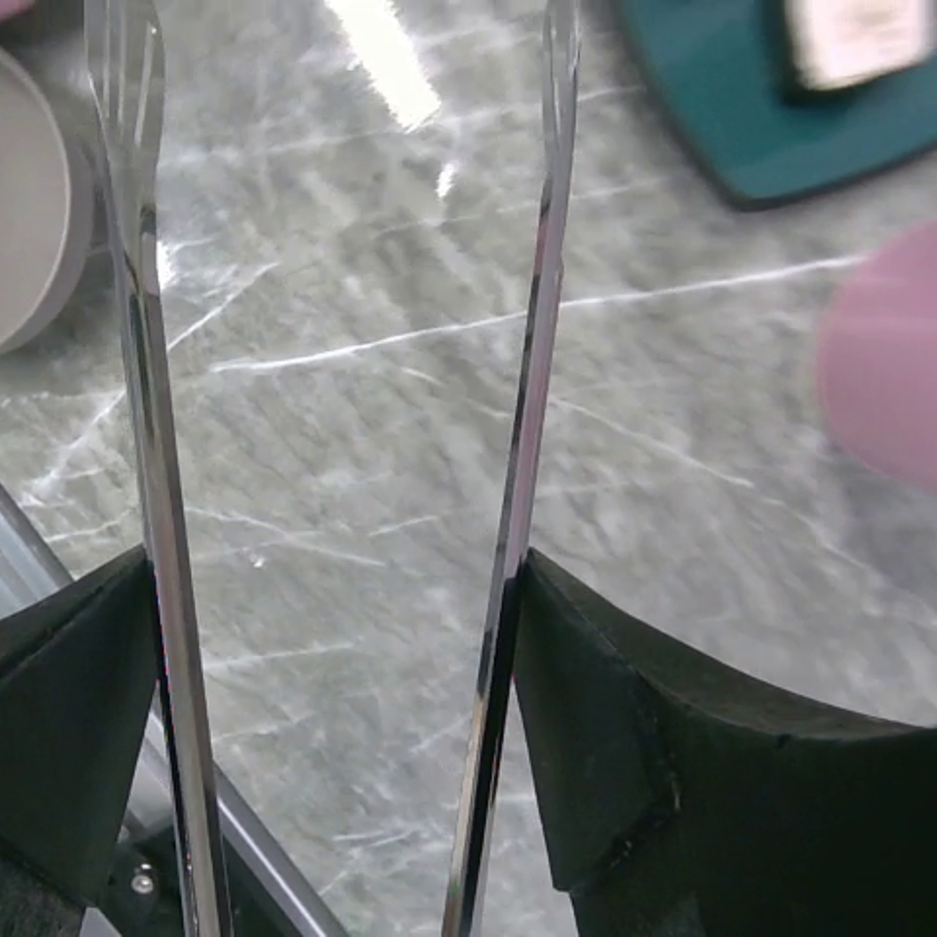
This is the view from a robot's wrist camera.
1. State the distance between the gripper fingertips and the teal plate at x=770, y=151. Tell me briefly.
About 22.7 centimetres from the teal plate at x=770, y=151.
